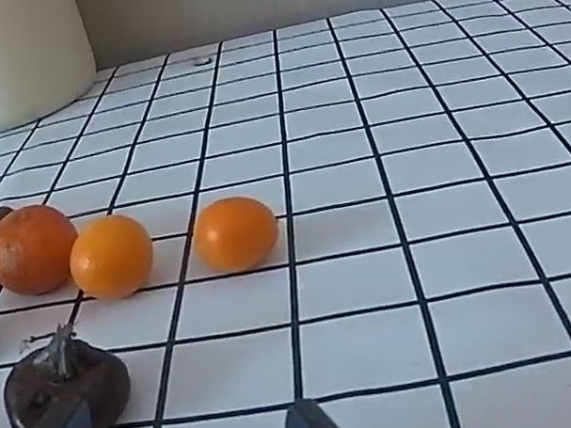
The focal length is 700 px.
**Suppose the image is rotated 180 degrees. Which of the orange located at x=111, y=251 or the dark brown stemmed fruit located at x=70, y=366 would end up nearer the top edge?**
the dark brown stemmed fruit

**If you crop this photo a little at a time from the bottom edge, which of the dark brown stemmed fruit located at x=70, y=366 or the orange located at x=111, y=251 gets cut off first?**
the dark brown stemmed fruit

